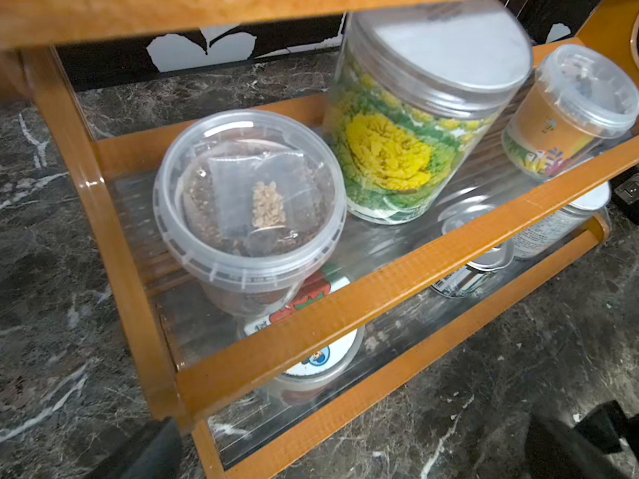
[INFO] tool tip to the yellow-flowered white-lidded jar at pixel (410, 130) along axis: 9.8 centimetres.
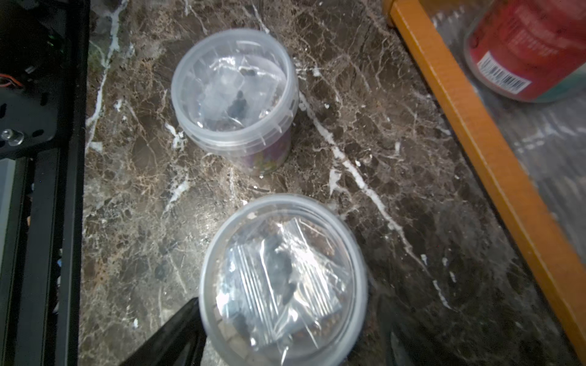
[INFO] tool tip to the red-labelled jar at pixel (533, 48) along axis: 7.8 centimetres.
